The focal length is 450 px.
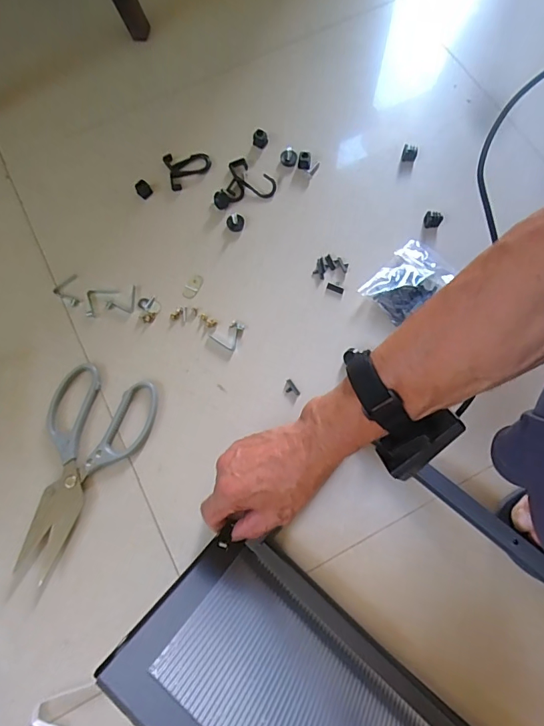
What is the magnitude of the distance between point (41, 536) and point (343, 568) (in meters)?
0.29

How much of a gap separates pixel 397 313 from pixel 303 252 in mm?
133

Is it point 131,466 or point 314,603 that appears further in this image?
point 131,466

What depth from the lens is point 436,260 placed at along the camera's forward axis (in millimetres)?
511

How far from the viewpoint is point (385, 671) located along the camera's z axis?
1.215ft

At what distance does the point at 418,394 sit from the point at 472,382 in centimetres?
3.5

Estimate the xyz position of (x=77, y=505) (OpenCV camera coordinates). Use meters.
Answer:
(-0.193, 0.142, 0.442)

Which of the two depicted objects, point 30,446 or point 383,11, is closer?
point 30,446

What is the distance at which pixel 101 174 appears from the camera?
57.2 centimetres

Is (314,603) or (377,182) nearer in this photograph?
(314,603)

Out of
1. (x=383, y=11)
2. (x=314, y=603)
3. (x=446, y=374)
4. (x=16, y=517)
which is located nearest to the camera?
(x=446, y=374)

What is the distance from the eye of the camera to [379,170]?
558mm

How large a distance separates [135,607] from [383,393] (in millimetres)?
310

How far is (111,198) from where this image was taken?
1.833ft

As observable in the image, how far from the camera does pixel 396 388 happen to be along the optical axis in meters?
0.32

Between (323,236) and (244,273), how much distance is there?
4.10 inches

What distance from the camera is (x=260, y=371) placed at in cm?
48.3

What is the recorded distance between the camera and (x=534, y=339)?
0.896 ft

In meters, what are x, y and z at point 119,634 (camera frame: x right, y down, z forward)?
(-0.141, 0.251, 0.412)

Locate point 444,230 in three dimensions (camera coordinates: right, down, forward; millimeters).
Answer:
(206, -157, 531)

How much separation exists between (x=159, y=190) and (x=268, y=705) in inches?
21.31

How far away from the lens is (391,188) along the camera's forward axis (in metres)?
0.55

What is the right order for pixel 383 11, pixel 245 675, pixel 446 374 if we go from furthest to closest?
pixel 383 11 → pixel 245 675 → pixel 446 374
